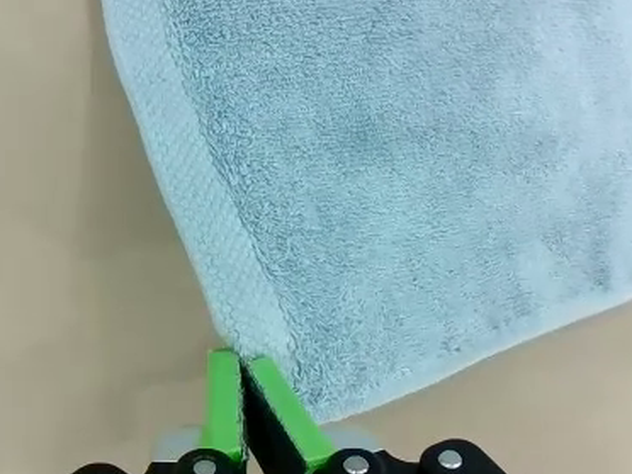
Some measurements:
The estimated depth of the towel located at [435, 51] from the camera is 19.9 cm.
When the point at [595, 213] and the point at [31, 46] are compared by distance to the camera, the closer is the point at [31, 46].
The point at [233, 369] is at a depth of 14.0 cm.
The straight-line distance between the towel located at [435, 51] and the point at [233, 369] is 12.5 cm.
The distance between the lens and the point at [374, 270] is 21.2 cm.
From the viewpoint of this photo, the point at [33, 21] is 17.0 cm away.
From the point at [413, 456] to the point at [31, 46] it is 21.2 cm.
The distance separating the point at [595, 213] and the point at [33, 21] is roughly 21.8 cm.
